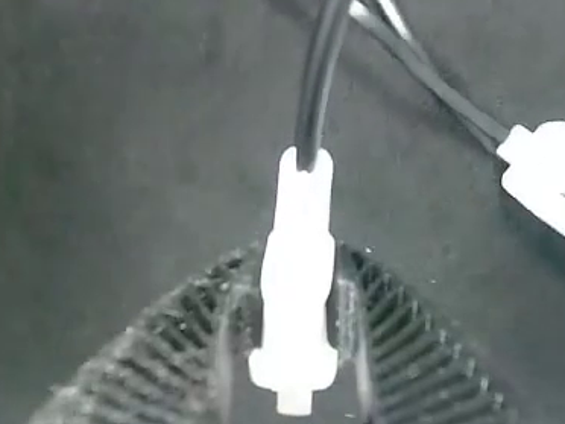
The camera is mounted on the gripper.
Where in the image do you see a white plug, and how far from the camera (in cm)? (296, 306), 12.6 cm
